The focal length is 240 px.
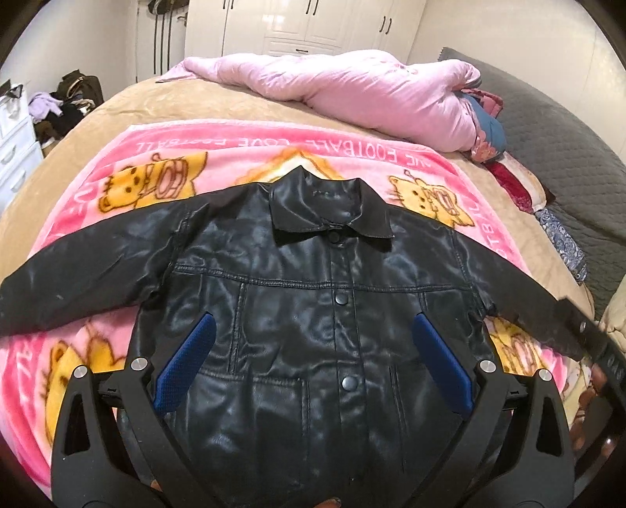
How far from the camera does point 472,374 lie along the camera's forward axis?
0.064 metres

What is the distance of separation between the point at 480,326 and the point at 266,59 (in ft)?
3.754

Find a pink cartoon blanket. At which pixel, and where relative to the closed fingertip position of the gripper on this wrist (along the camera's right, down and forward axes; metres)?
[243, 145], offset (-0.154, -0.265, 0.354)

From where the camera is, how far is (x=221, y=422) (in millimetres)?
168

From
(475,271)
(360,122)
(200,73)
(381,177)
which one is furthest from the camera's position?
(200,73)

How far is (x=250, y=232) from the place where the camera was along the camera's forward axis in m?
0.329

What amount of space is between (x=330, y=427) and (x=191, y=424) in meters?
0.132

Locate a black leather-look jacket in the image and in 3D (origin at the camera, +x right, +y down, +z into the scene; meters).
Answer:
(313,297), at (0.001, 0.060, 0.292)

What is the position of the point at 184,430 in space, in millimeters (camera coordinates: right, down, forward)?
(-118, 167, 150)

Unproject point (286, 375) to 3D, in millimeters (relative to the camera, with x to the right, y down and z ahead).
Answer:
(-26, 127, 217)

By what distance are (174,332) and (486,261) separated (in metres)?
0.480

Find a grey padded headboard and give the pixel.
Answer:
(560, 129)

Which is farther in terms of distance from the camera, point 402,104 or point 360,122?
point 360,122

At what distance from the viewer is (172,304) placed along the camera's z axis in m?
0.244

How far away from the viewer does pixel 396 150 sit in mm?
594

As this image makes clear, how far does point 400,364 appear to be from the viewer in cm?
24.3

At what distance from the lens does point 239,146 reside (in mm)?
479

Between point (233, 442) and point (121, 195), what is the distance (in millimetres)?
422

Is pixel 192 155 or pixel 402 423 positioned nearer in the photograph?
pixel 402 423

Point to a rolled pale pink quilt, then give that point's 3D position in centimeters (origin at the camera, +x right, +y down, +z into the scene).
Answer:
[372,90], at (19.0, -50.5, 63.0)

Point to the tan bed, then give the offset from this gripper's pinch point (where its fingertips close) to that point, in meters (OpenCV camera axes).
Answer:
(164, 102), offset (-0.592, -0.625, 0.567)

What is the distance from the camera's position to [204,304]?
0.253m
